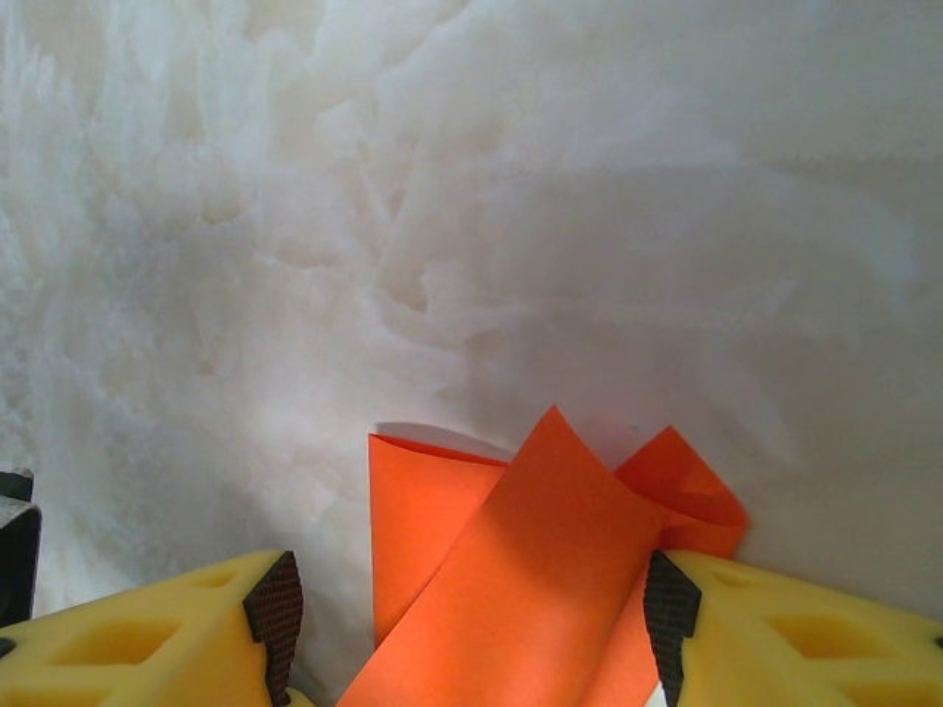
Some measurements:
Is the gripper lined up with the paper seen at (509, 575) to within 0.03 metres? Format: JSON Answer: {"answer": true}
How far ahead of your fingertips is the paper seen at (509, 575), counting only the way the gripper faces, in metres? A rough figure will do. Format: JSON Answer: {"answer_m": 0.01}
